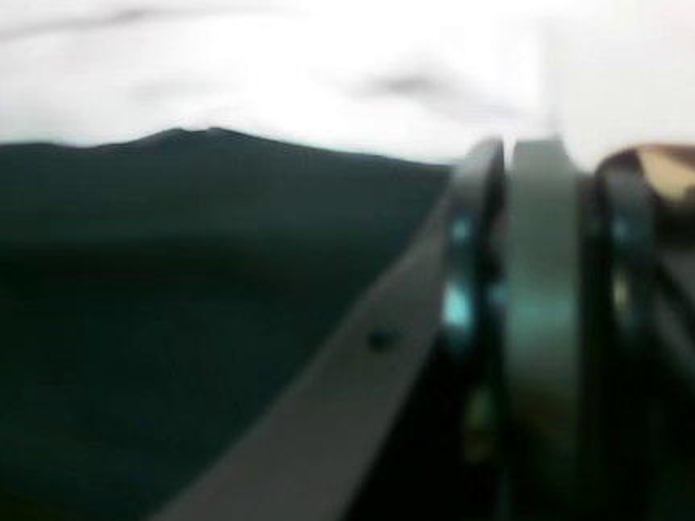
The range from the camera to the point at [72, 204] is 0.30 metres.
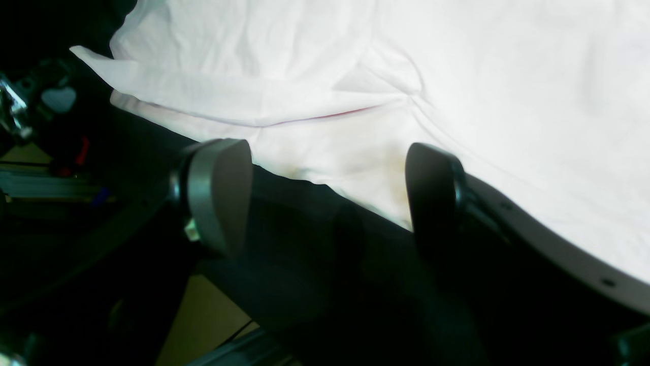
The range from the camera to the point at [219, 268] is 0.30 metres.
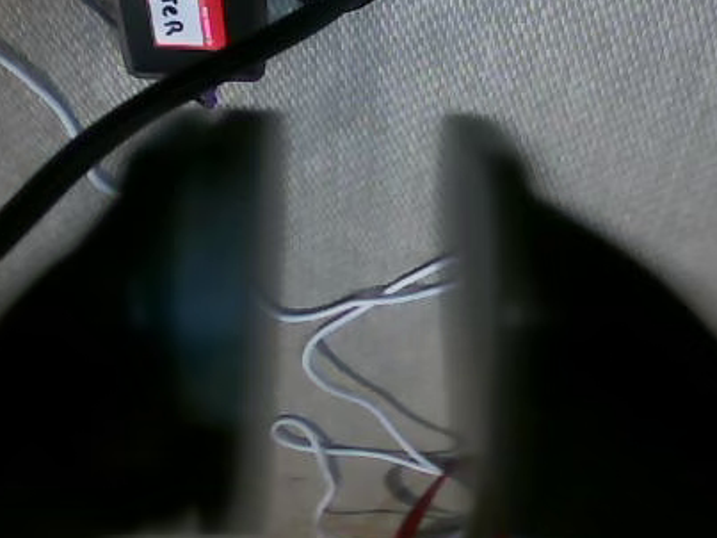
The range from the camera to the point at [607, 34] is 0.67 metres.
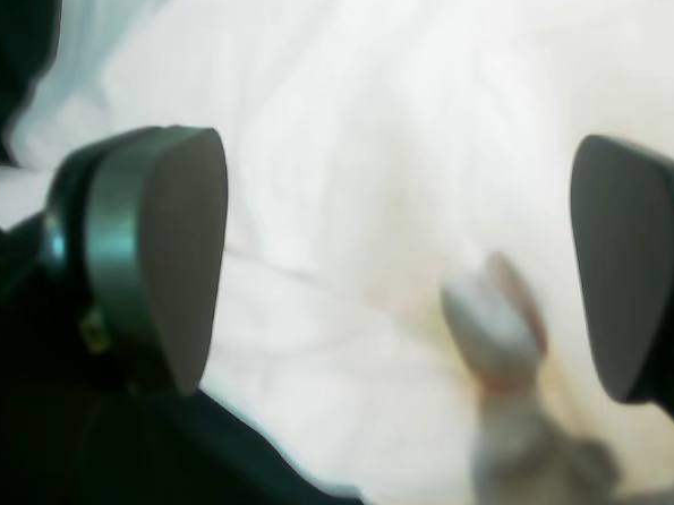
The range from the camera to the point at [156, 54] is 0.39 metres.
